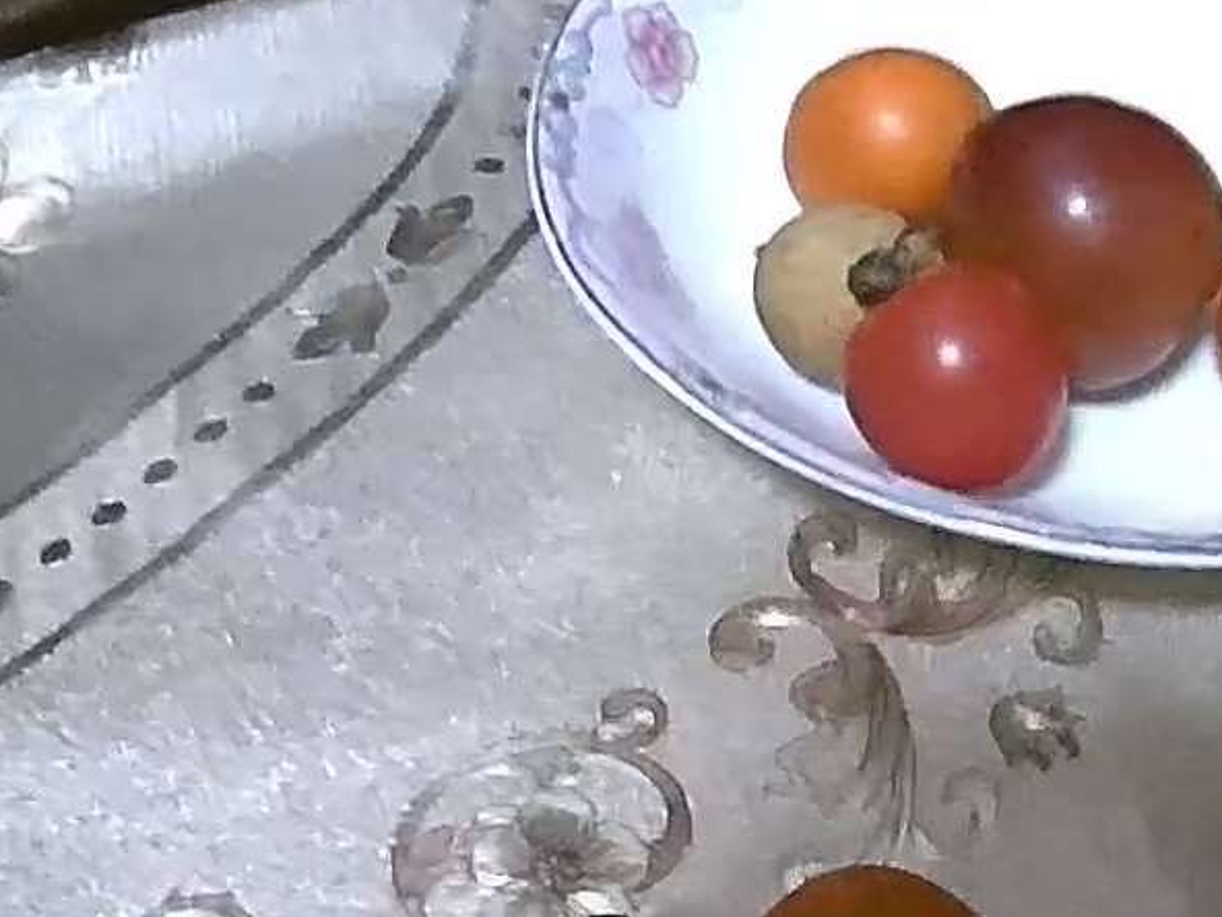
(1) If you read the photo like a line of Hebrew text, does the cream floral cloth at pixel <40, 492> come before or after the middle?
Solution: after
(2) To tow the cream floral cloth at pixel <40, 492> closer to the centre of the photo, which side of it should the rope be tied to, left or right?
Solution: right
